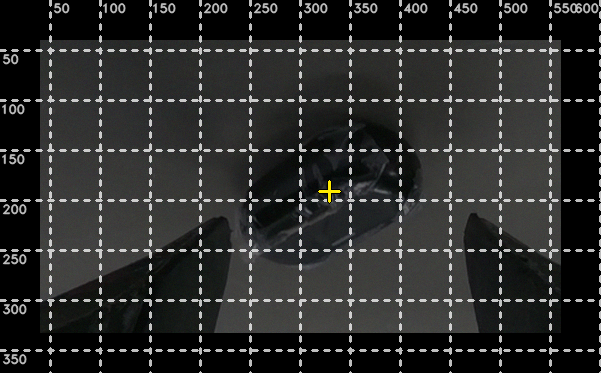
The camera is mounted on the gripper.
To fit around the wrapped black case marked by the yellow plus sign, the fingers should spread 1.4 inches.
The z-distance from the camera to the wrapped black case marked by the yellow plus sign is 5.5 inches.
